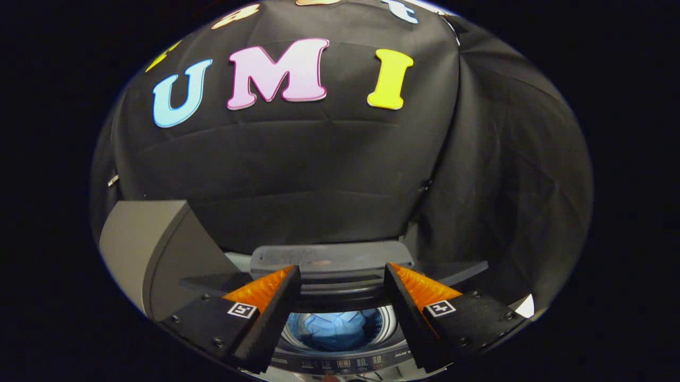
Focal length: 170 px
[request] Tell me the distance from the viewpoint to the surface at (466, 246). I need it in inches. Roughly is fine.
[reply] That's 21 in.
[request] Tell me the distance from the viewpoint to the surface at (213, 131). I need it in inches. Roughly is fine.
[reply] That's 17 in.
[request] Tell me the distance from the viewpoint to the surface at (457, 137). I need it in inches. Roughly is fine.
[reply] That's 20 in.
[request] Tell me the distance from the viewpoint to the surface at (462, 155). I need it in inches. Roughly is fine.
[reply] That's 20 in.
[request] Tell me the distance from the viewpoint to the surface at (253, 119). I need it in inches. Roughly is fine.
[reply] That's 18 in.
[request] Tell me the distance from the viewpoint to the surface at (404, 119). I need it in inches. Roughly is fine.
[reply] That's 21 in.
